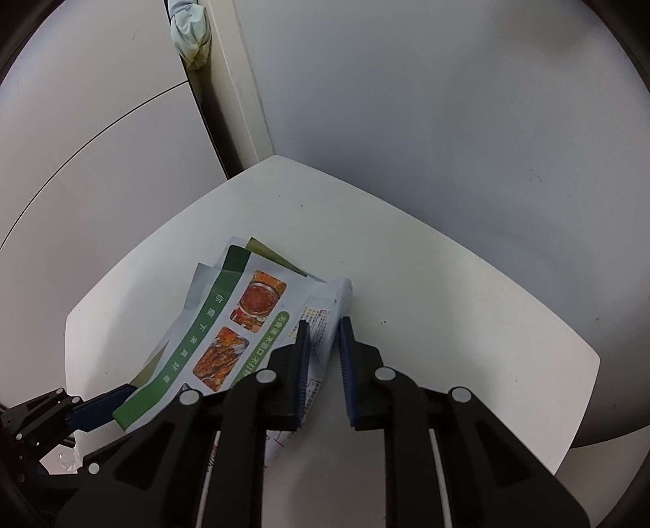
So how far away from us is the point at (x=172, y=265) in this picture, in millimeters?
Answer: About 189 mm
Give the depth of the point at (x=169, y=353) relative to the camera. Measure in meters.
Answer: About 0.135 m
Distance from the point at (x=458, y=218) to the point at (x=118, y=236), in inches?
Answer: About 17.8 in
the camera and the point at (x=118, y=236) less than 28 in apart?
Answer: Yes
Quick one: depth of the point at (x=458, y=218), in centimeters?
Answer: About 18.4 cm
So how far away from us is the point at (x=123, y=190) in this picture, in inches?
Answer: About 10.5 in
